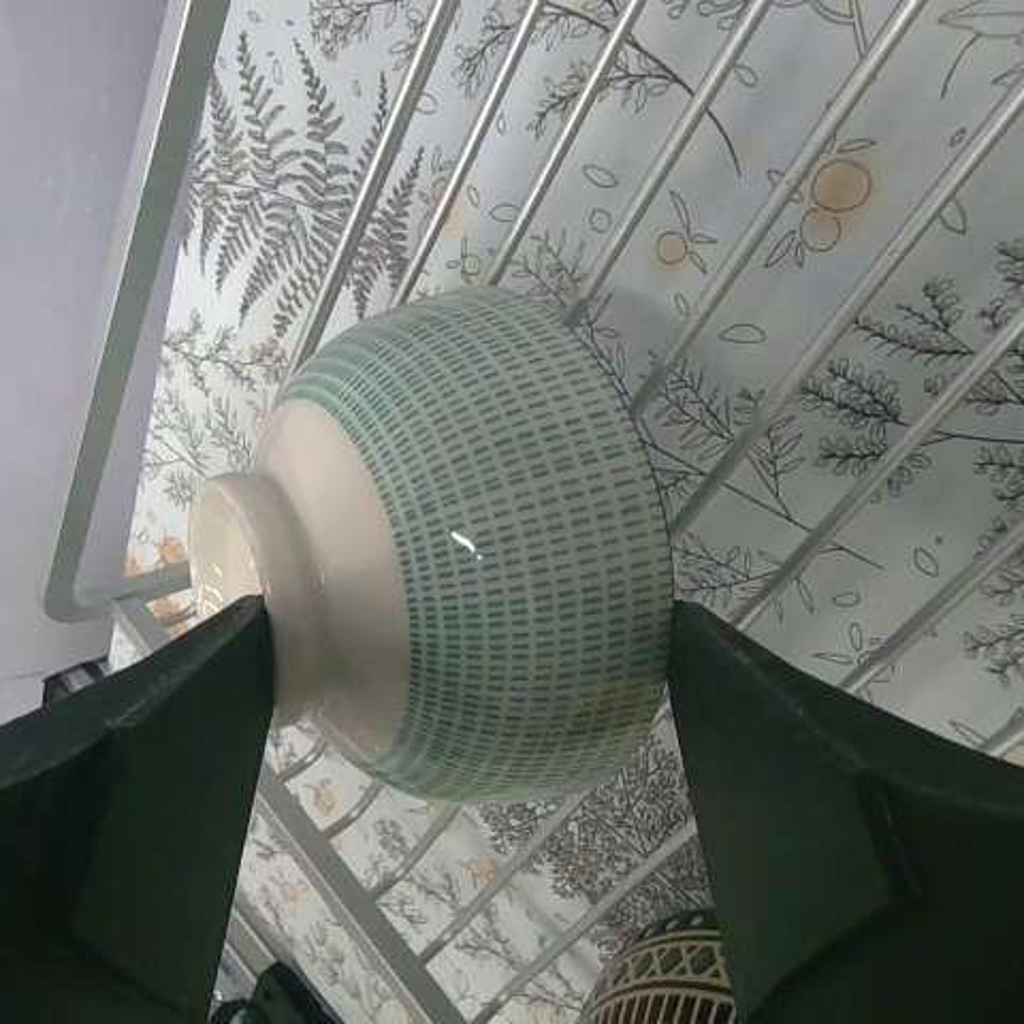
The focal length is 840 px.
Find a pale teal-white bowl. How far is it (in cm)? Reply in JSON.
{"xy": [444, 517], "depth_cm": 13.3}
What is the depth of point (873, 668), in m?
0.203
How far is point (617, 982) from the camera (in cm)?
19.3
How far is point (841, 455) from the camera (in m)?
0.198
